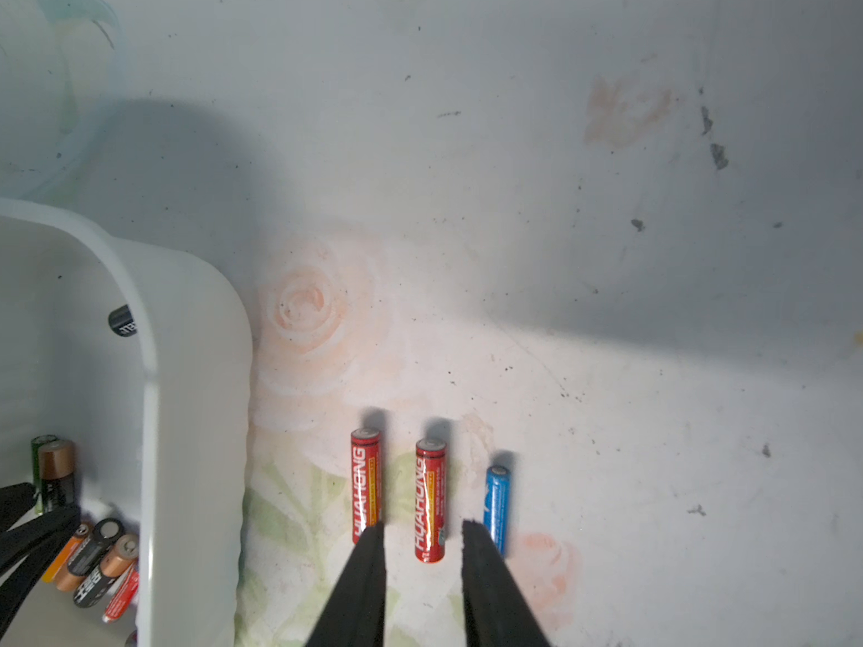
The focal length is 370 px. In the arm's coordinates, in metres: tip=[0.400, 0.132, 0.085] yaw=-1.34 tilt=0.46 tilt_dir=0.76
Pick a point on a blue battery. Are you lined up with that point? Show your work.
Blue battery: pixel (495, 507)
Spot straight below the gripper: (452, 431)
Offset right in the image ≈ 0.020 m
Offset up in the image ≈ -0.025 m
Image right, in the arm's axes = (cos(yaw), sin(yaw)) = (cos(-1.34), sin(-1.34)) = (0.229, -0.973)
Image up, in the arm's axes = (-sin(yaw), cos(yaw)) = (0.973, 0.229)
Move = offset right × image right + offset up × image up = 0.020 × (0.229, -0.973) + (-0.025) × (0.973, 0.229) = (-0.020, -0.025) m
Target = tip + move = (0.400, 0.132) + (-0.020, -0.025) = (0.380, 0.107) m
Length of the move = √((-0.020)² + (-0.025)²) = 0.032 m
Lined up (within 0.02 m)? 0.032 ≥ 0.02, so no
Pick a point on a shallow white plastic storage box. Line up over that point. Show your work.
Shallow white plastic storage box: pixel (171, 422)
Spot straight below the gripper: (452, 431)
Offset right in the image ≈ -0.086 m
Offset up in the image ≈ 0.017 m
Image right, in the arm's axes = (cos(yaw), sin(yaw)) = (cos(-1.34), sin(-1.34)) = (0.229, -0.973)
Image up, in the arm's axes = (-sin(yaw), cos(yaw)) = (0.973, 0.229)
Move = offset right × image right + offset up × image up = -0.086 × (0.229, -0.973) + 0.017 × (0.973, 0.229) = (-0.003, 0.088) m
Target = tip + move = (0.400, 0.132) + (-0.003, 0.088) = (0.397, 0.220) m
Length of the move = √((-0.003)² + 0.088²) = 0.088 m
Lined up to begin with (within 0.02 m)? 0.088 ≥ 0.02, so no
